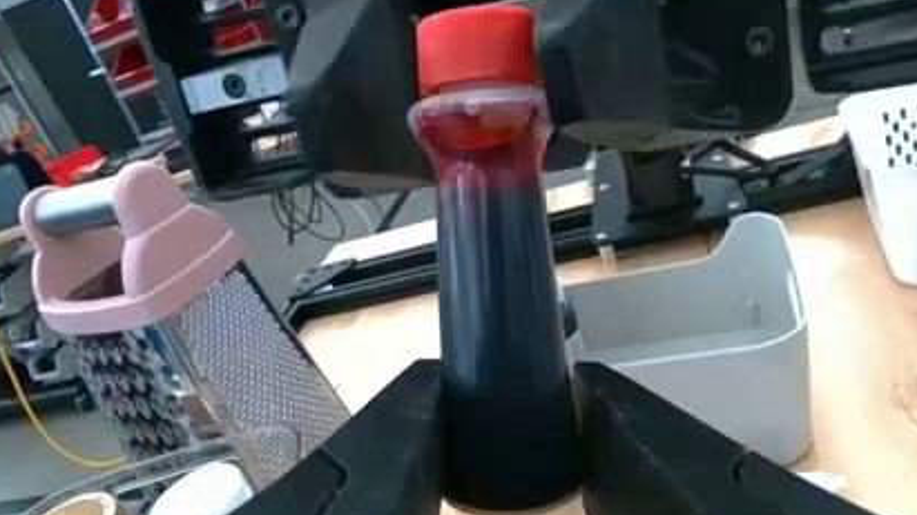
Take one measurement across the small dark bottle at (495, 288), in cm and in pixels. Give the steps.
Actual size ≈ 6.8 cm
Opposite edges: (469, 8), (516, 512)
Size in the image = √((516 − 469)² + (512 − 8)²) = 506 px
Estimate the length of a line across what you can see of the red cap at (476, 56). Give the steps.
Actual size ≈ 1.1 cm
Opposite edges: (471, 5), (479, 85)
Size in the image = √((479 − 471)² + (85 − 5)²) = 80 px
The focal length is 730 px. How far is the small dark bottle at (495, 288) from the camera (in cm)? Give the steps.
Distance from the camera = focal length × actual size / size in the image = 730 × 6.8 / 506 = 9.8 cm
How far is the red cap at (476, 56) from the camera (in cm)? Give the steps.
Distance from the camera = focal length × actual size / size in the image = 730 × 1.1 / 80 = 10.0 cm
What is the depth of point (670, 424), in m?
0.08
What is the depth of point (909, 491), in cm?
32.3
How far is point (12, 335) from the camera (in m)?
2.69
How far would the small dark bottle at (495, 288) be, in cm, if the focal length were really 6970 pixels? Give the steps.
Distance from the camera = focal length × actual size / size in the image = 6970 × 6.8 / 506 = 93.7 cm
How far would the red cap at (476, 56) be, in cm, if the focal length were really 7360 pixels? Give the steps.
Distance from the camera = focal length × actual size / size in the image = 7360 × 1.1 / 80 = 101.2 cm
